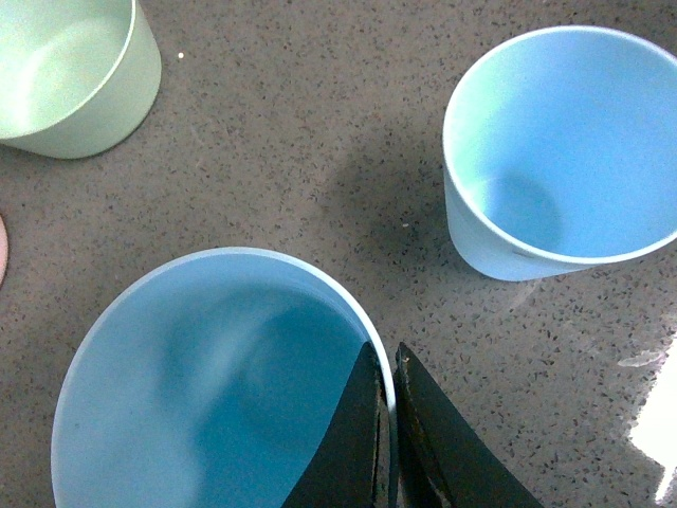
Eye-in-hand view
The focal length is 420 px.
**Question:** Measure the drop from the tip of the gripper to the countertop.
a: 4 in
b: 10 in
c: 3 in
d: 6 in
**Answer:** a

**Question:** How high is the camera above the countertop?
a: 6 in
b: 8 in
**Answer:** b

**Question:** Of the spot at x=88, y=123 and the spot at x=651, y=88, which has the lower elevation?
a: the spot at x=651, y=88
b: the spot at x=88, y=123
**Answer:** b

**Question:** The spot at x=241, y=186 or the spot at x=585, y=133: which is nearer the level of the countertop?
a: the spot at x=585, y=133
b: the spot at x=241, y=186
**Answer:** b

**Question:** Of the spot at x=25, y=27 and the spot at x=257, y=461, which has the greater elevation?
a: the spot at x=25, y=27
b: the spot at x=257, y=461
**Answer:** b

